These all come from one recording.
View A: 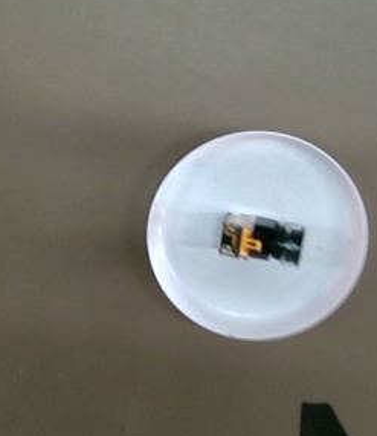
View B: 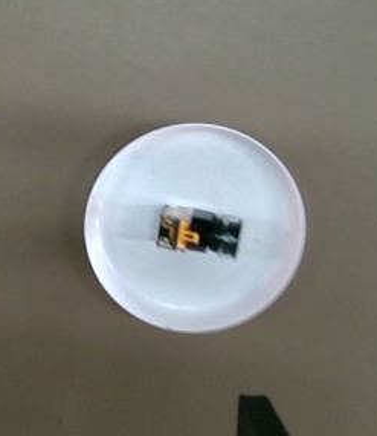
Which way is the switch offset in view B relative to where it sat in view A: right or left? left
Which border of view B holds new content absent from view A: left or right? right
